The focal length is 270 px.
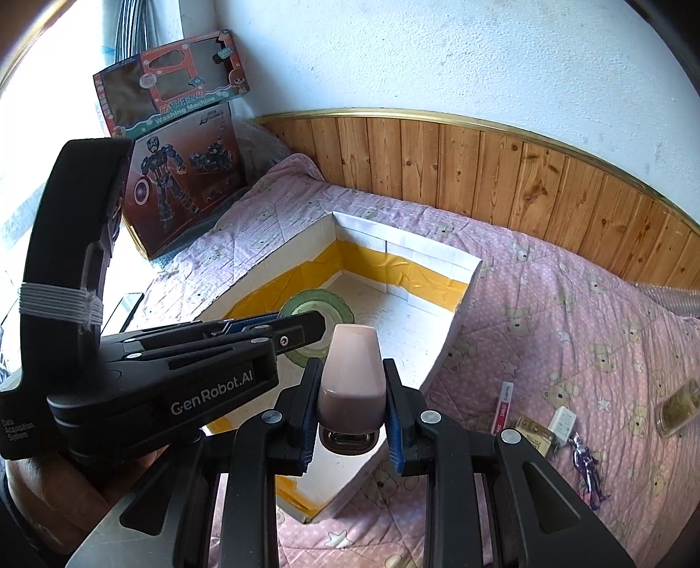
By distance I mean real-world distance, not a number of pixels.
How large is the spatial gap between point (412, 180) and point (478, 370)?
471 millimetres

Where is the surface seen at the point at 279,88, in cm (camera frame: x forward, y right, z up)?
(59.9, -20.9, 61.5)

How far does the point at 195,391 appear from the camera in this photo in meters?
0.064

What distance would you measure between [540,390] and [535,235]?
0.372 m

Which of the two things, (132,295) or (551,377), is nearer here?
(551,377)

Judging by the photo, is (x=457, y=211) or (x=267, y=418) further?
(x=457, y=211)

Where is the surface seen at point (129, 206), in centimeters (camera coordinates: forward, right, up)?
(49.5, -57.4, 23.5)

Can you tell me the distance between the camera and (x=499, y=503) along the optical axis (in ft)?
0.147

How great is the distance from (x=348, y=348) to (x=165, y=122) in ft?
2.638

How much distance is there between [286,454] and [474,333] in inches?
13.62

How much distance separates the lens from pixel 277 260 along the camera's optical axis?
1.075ft

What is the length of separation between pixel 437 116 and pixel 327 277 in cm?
41.0

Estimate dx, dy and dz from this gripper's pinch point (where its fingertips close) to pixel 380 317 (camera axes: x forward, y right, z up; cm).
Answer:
(25.8, 4.3, 0.5)

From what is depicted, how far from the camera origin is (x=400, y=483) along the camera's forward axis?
22.8 centimetres

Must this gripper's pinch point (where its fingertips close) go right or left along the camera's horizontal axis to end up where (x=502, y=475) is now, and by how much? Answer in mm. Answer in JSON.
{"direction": "right", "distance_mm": 39}

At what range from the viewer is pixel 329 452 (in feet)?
0.854

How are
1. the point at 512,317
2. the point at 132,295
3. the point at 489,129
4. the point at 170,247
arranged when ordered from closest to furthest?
1. the point at 512,317
2. the point at 489,129
3. the point at 132,295
4. the point at 170,247

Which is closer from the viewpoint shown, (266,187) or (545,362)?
(545,362)

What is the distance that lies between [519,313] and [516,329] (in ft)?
0.115

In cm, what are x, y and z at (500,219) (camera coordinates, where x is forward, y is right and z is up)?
(51.9, 33.8, 17.3)

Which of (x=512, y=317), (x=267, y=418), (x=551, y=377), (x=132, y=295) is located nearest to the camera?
(x=267, y=418)

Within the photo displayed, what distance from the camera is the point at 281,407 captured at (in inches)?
3.27

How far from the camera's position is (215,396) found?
70 millimetres

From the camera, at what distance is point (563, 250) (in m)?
0.442

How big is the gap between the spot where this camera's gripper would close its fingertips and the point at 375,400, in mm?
45

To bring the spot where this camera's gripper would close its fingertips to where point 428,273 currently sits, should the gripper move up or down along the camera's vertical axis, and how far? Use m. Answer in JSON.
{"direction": "up", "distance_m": 0.066}

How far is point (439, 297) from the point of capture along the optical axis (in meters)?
0.353
